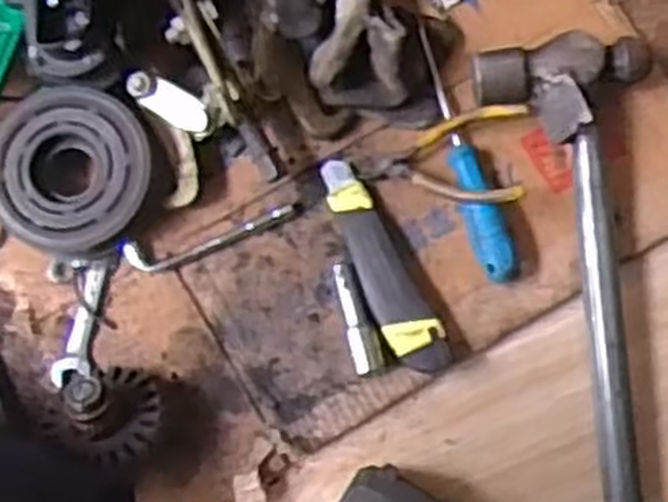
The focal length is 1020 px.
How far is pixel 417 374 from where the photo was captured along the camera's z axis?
2.248 feet

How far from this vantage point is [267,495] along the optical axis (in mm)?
670

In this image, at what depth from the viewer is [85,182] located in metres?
0.71

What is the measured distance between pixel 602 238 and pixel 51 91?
38.9 cm

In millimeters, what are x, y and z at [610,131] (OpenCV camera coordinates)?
(194, -83, 721)

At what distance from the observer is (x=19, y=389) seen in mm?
696

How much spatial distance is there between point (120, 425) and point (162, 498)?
0.269 feet

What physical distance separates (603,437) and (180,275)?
307mm

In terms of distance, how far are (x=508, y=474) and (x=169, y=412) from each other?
0.23 metres

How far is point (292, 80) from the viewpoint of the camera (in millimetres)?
722

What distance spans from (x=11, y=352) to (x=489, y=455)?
1.100 ft

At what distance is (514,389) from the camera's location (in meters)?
0.69

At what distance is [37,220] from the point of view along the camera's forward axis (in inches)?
27.00

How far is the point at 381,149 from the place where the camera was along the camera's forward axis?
28.57 inches

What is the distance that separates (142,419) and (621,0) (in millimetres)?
456

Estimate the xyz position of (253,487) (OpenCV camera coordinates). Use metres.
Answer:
(-0.053, 0.157, 0.664)

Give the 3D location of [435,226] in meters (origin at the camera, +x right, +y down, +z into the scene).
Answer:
(0.071, -0.017, 0.711)

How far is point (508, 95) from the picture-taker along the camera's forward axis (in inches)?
27.65
